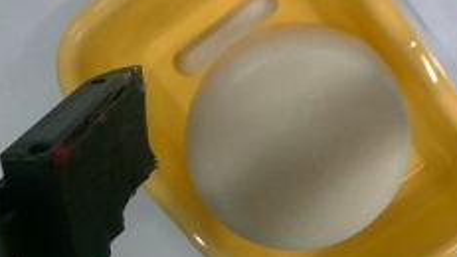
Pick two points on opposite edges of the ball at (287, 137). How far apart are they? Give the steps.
Real size ≈ 6.6 cm
Edge pixels: (186, 137), (410, 137)
Size in the image = 410 − 186 = 224 px
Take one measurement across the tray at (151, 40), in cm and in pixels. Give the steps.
Real size ≈ 9.5 cm
Edge pixels: (169, 214), (406, 20)
Size in the image = √((406 − 169)² + (214 − 20)²) = 306 px
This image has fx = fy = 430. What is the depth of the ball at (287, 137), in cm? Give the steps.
Depth = focal length × real size ÷ size in the image = 430 × 6.6 ÷ 224 = 12.7 cm
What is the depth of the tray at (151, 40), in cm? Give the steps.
Depth = focal length × real size ÷ size in the image = 430 × 9.5 ÷ 306 = 13.3 cm
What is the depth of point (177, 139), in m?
0.151
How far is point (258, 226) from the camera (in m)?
0.131
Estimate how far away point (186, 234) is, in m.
0.140
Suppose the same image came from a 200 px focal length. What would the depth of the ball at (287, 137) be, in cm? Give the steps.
Depth = focal length × real size ÷ size in the image = 200 × 6.6 ÷ 224 = 5.9 cm
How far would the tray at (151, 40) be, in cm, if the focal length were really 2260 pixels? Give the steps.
Depth = focal length × real size ÷ size in the image = 2260 × 9.5 ÷ 306 = 70.2 cm
